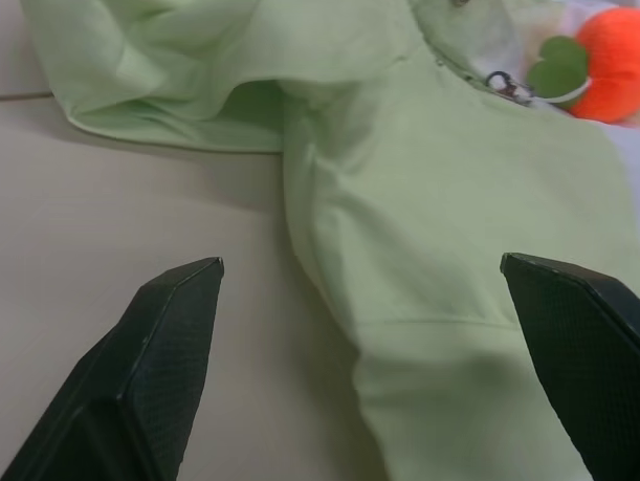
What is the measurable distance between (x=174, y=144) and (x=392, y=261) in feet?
0.385

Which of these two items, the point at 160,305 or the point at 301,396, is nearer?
the point at 160,305

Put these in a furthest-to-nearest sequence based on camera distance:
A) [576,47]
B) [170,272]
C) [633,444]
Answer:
[576,47]
[170,272]
[633,444]

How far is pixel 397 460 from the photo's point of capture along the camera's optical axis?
9.3cm

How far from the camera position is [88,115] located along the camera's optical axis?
178 mm

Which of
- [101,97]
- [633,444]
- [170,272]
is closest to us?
[633,444]

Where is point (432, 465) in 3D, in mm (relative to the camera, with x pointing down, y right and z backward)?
(50, 25, -92)

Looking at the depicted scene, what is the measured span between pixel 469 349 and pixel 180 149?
0.145 m

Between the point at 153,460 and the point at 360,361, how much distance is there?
52 mm

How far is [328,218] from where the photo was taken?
0.122 meters

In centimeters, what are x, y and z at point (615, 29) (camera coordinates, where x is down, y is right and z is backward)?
(-12.9, 18.1, -25.1)

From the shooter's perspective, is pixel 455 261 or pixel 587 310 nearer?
pixel 587 310

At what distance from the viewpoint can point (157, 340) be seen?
6.5 cm

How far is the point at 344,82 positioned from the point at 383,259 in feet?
0.233

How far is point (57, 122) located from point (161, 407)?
0.167m

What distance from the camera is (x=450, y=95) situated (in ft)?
0.644

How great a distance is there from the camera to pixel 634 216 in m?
0.180

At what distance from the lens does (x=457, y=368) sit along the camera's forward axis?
98 millimetres

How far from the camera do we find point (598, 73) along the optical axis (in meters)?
0.250

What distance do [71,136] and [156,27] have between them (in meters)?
0.060

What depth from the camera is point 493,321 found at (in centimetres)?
10.5

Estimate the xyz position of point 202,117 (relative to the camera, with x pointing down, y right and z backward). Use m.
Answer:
(-0.054, -0.052, -0.181)

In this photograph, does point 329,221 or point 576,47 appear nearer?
point 329,221
